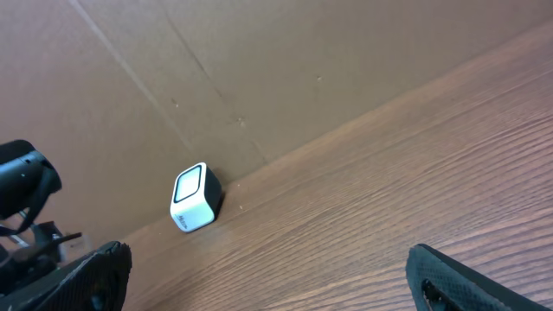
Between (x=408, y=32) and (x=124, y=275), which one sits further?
(x=408, y=32)

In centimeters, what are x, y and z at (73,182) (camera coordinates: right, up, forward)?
(-54.8, -7.4, 75.0)

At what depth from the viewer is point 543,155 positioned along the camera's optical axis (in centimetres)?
29.1

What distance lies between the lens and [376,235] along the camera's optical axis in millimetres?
322

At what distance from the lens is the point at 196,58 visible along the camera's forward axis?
56.8 centimetres

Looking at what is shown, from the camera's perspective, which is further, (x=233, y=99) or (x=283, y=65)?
(x=233, y=99)

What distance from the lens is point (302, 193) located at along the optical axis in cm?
47.8

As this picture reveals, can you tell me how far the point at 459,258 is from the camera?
9.87 inches

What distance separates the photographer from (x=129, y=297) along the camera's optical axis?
0.506 meters

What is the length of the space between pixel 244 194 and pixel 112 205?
43.3 cm

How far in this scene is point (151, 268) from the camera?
1.808ft

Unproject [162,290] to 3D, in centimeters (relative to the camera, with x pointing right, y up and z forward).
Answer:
(-19.1, -22.7, 46.6)

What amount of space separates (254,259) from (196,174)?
0.278 meters

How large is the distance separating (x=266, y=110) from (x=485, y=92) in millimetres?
387

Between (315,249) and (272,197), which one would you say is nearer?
(315,249)

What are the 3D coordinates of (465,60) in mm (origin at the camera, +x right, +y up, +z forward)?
(362, 184, 535)

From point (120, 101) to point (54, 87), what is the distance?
152 millimetres

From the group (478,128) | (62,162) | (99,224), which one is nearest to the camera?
(478,128)

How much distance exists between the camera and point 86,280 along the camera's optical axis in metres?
0.070

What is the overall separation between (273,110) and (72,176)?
22.68 inches

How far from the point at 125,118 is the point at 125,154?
0.321 feet

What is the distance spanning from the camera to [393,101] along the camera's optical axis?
1.877 feet

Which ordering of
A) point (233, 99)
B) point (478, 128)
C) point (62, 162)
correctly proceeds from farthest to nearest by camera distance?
1. point (62, 162)
2. point (233, 99)
3. point (478, 128)
